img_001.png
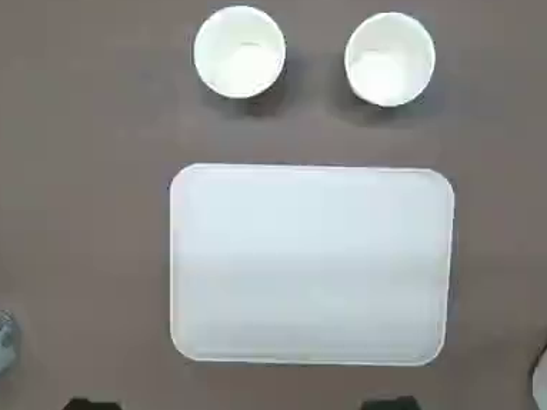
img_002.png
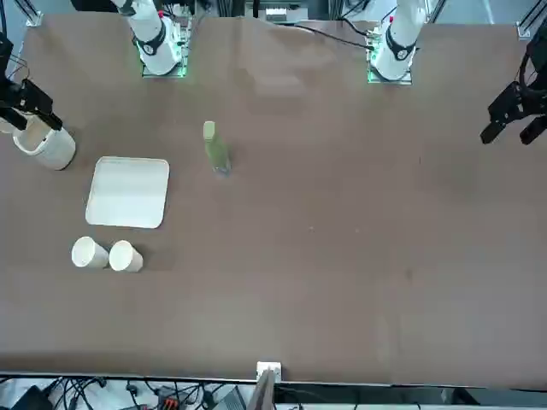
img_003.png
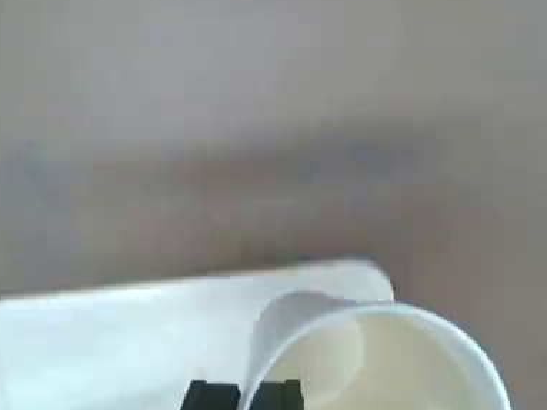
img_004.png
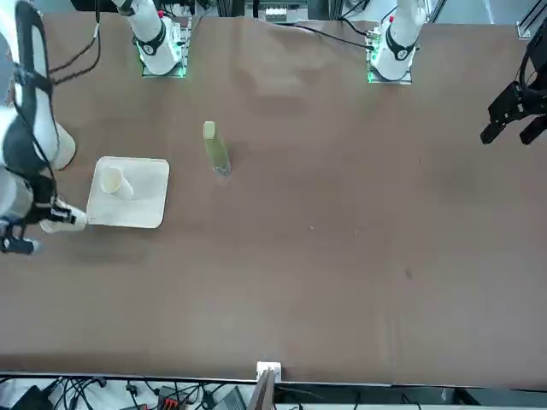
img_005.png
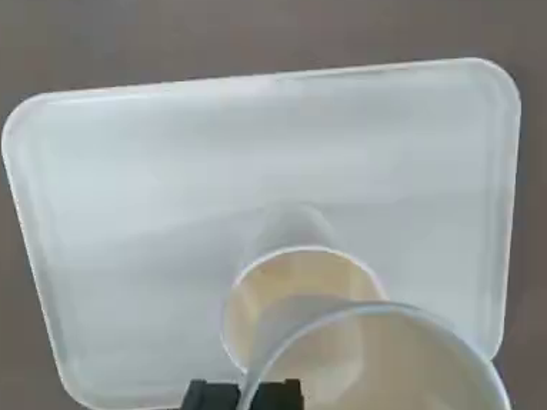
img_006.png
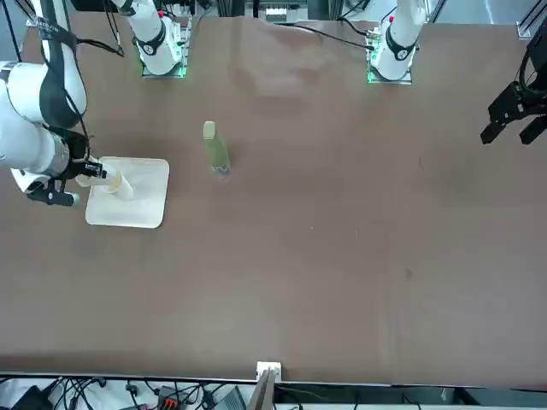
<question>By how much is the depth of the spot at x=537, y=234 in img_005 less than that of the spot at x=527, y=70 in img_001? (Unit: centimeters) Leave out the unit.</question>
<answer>22.3</answer>
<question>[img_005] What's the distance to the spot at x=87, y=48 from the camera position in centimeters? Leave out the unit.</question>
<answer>31.8</answer>
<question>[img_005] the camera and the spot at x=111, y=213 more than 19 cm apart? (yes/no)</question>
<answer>yes</answer>
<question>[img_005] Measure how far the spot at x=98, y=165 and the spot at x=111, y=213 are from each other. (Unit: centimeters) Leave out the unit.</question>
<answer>3.1</answer>
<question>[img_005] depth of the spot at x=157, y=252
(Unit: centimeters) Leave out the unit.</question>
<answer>35.3</answer>
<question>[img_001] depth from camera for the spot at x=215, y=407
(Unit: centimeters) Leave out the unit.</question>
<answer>62.6</answer>
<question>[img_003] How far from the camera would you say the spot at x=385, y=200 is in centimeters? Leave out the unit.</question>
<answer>39.1</answer>
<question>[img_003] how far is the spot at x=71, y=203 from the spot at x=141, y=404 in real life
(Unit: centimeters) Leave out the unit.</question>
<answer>15.5</answer>
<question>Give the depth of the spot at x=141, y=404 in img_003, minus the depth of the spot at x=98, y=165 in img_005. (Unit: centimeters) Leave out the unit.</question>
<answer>6.5</answer>
